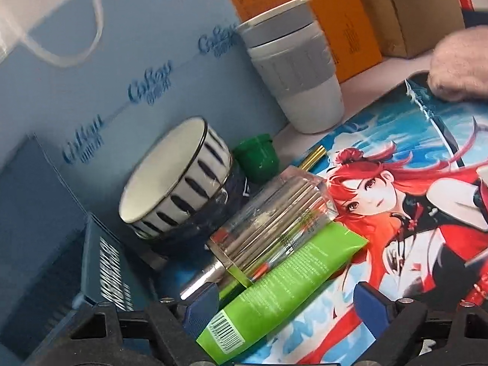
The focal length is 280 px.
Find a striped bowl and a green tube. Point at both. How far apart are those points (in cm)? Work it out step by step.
Striped bowl: pixel (186, 167), depth ~ 18.0 cm
Green tube: pixel (266, 305), depth ~ 17.0 cm
Offset across the image ~ 10.4 cm
Depth offset = 18.0 - 17.0 = 1.0 cm
Straight-line distance = sqrt(offset across the image**2 + depth offset**2) = sqrt(10.4**2 + 1.0**2) = 10.4 cm
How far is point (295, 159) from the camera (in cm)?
28.8
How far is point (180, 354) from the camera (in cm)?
6.2
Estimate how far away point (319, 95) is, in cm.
27.0
